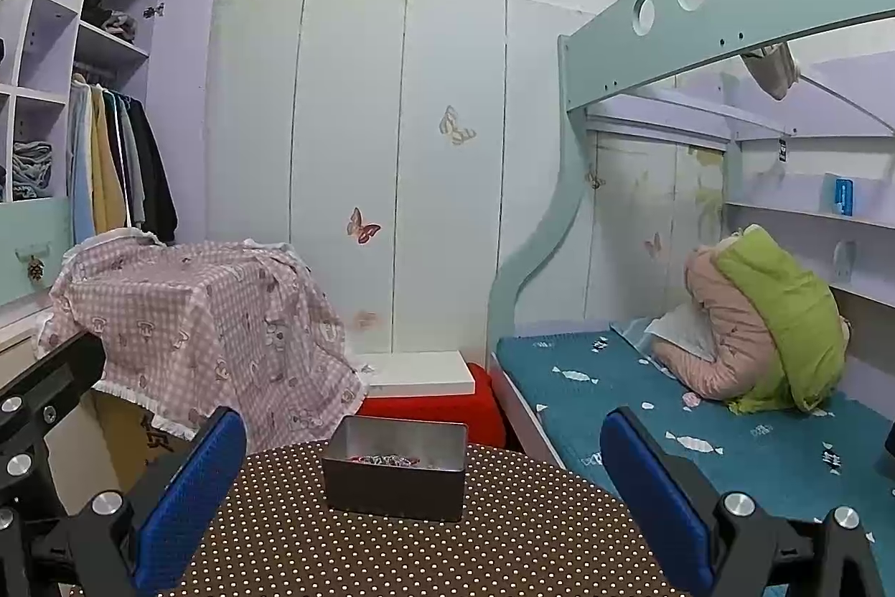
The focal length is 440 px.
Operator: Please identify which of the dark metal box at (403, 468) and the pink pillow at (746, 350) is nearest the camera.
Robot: dark metal box
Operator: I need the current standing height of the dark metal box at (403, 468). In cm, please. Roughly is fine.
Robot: 7
